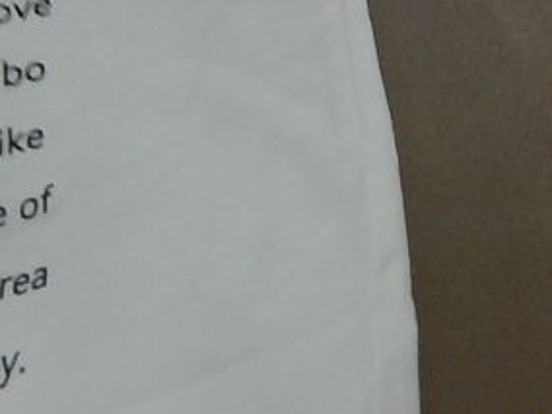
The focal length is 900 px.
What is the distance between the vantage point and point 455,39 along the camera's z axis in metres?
0.27

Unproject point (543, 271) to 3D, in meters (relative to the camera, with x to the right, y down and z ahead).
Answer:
(0.074, 0.018, 0.251)

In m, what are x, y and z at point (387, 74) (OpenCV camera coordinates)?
(0.034, -0.040, 0.270)

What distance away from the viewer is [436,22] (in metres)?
0.27

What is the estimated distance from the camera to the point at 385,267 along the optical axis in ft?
0.72

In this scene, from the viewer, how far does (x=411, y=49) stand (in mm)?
271

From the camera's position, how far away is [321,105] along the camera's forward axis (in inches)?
9.66

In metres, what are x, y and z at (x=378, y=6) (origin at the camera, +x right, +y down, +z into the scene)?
(0.032, -0.062, 0.275)

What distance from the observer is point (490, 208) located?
257 mm

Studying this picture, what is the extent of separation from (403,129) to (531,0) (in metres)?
0.06

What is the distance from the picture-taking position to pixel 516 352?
0.25m

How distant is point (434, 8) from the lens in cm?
27.4

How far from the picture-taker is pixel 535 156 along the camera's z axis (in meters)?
0.26
